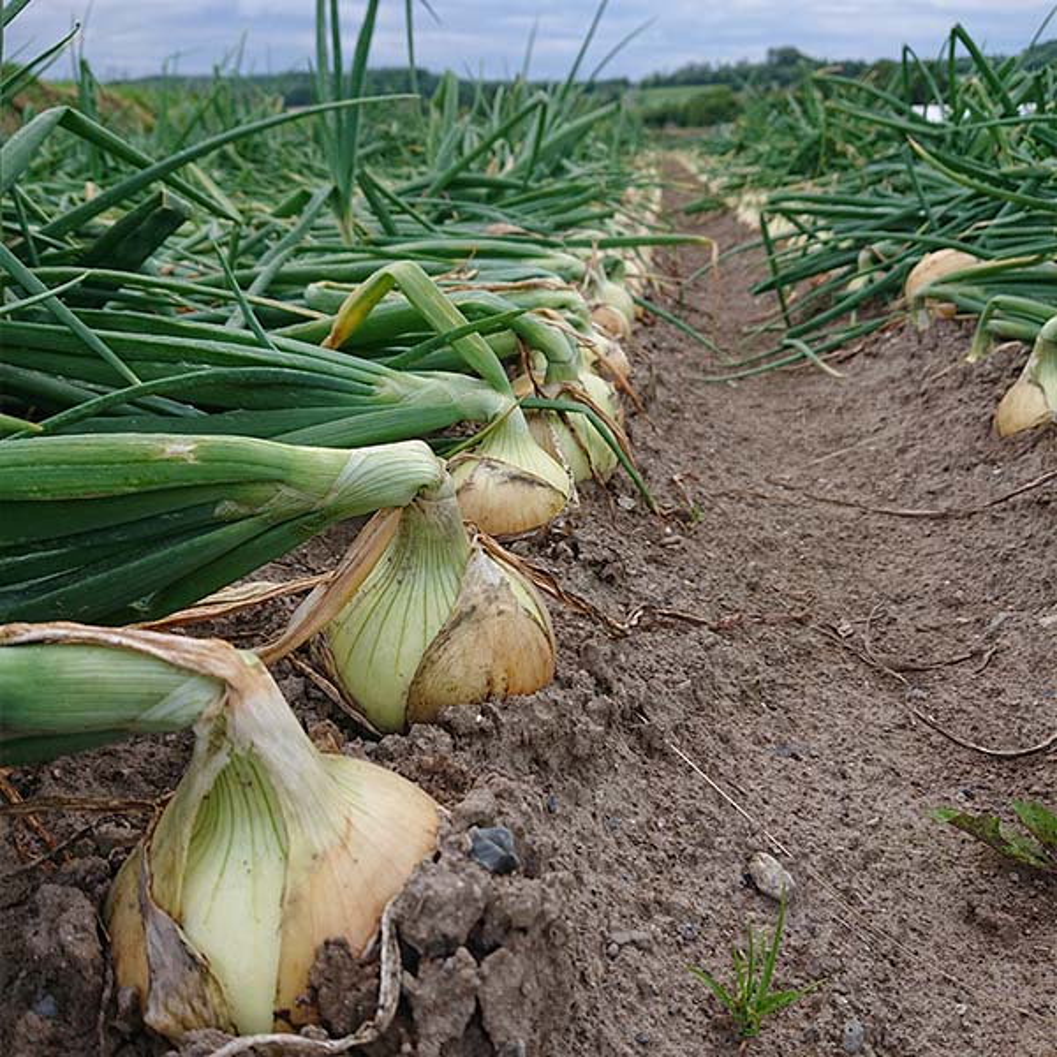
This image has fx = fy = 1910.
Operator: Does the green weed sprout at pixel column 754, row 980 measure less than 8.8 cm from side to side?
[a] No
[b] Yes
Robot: b
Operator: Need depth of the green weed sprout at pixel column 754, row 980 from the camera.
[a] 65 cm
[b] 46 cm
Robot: a
